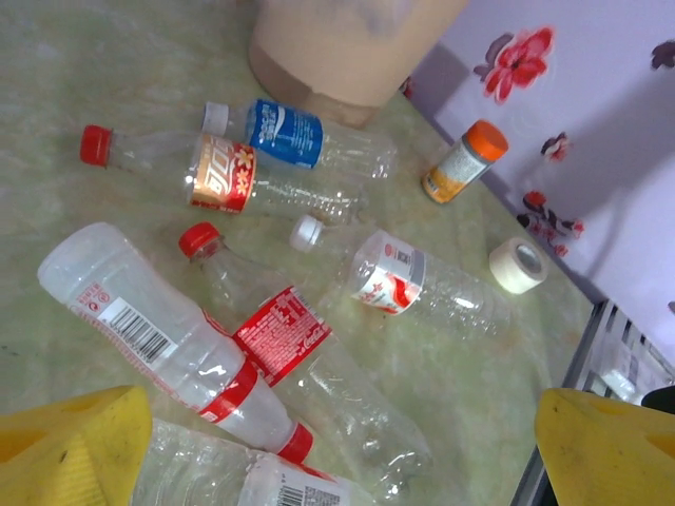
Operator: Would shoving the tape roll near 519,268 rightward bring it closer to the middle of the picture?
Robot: no
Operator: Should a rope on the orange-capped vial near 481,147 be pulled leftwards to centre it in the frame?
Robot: yes
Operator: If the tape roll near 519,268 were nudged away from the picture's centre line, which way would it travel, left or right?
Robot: right
